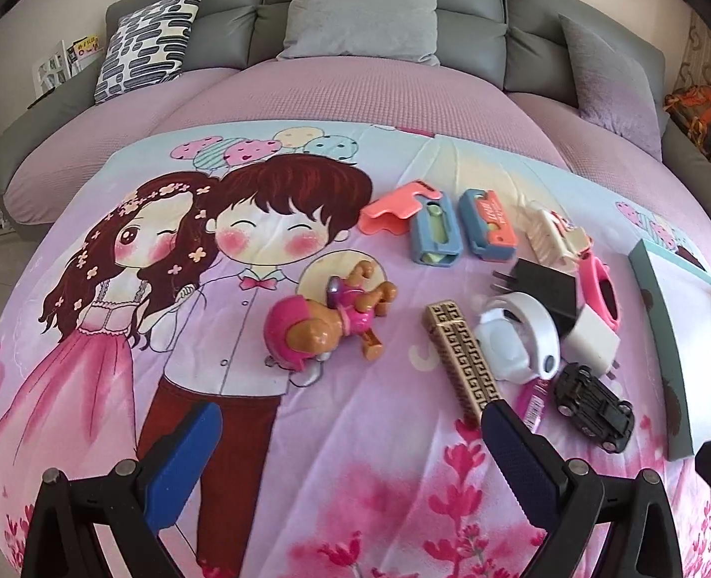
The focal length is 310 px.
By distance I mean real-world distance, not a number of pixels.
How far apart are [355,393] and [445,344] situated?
5.8 cm

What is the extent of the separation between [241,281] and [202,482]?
0.434 feet

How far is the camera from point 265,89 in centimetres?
45.8

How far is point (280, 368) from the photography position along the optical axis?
0.548ft

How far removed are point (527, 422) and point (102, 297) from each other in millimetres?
311

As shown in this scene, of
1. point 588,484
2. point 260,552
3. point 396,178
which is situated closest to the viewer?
point 588,484

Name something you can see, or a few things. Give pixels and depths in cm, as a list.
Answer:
- black toy car (594, 408): 13.7 cm
- patterned brown box (461, 360): 16.2 cm
- white watch (521, 340): 18.8 cm
- pink puppy toy (332, 320): 15.7 cm

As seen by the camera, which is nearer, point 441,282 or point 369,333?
point 369,333

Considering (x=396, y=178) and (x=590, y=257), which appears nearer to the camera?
(x=590, y=257)

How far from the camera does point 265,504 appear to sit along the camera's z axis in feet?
0.40

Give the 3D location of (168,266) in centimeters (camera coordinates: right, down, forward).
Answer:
(-14.3, -2.0, 20.5)

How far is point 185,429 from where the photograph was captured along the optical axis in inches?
3.03

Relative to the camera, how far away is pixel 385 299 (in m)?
0.17

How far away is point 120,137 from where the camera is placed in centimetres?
43.3

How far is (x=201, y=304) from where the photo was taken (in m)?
0.19

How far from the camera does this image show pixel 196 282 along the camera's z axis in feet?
0.65

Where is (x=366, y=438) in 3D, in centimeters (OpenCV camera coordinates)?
(0.6, 7.7, 14.5)
